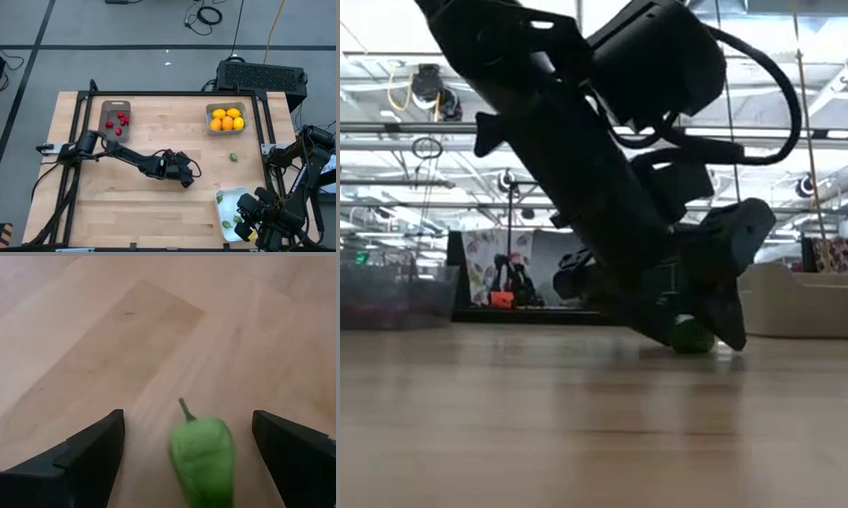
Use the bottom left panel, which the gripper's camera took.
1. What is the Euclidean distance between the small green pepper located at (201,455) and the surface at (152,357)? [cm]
5.4 cm.
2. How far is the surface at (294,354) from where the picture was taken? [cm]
12.3 cm.
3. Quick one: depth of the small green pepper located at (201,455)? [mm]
99 mm.
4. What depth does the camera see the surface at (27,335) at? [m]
0.116 m.
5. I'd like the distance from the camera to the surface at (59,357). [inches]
4.4 in.
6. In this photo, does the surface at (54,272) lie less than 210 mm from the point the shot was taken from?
Yes.
